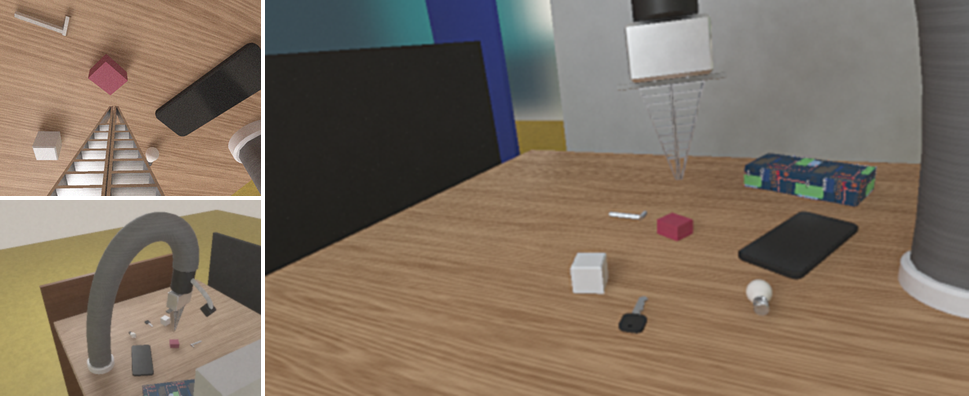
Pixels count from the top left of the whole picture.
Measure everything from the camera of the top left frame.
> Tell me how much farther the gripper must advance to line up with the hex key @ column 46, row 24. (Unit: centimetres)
5.4 centimetres.
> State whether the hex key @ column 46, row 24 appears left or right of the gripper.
Left.
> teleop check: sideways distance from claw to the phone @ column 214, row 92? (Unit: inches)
Right by 4.7 inches.
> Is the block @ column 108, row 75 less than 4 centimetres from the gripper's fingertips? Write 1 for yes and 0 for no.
0
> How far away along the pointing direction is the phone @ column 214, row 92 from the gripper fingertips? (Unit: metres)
0.068 metres.
